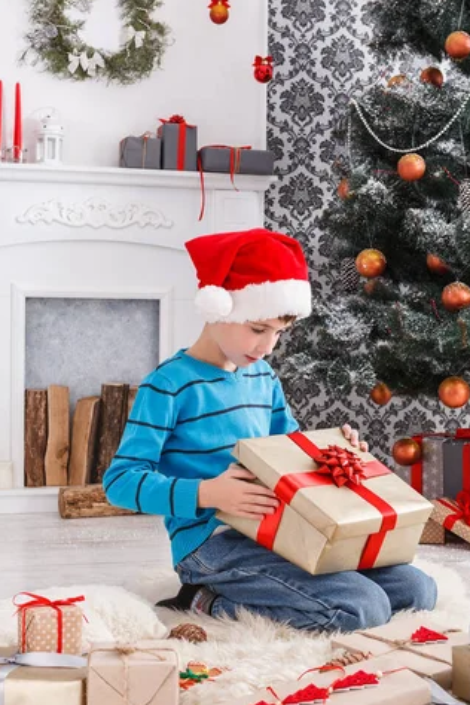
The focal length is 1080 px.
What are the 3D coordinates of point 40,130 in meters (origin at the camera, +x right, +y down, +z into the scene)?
(-0.75, -0.86, 4.16)

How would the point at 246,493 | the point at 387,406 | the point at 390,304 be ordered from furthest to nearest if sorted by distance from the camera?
the point at 387,406 → the point at 390,304 → the point at 246,493

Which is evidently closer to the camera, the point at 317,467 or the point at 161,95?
the point at 317,467

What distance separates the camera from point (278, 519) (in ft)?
6.83

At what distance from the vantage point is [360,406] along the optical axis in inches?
186

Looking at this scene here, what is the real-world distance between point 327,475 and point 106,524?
1.83 meters

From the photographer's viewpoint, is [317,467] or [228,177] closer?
[317,467]

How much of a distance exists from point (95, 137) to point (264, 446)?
2.44m

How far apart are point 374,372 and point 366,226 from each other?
0.52m

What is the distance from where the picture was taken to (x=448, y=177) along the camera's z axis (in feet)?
12.0

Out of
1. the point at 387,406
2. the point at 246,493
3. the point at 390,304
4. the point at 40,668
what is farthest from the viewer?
the point at 387,406

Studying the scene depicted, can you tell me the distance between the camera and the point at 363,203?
3.72 metres

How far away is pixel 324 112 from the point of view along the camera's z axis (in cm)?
471

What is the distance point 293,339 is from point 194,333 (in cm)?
48

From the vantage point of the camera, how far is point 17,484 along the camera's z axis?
4.08 m

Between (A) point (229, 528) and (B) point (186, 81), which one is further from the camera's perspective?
(B) point (186, 81)

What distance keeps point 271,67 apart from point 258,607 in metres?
2.66

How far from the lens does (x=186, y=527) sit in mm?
2322

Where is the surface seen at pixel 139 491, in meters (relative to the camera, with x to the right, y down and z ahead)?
(-0.19, 0.28, 2.16)

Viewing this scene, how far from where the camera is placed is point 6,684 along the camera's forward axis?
1.73m

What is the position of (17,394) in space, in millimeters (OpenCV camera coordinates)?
(-827, 161, 4099)

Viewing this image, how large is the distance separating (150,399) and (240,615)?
482mm

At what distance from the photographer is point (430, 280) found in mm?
3863
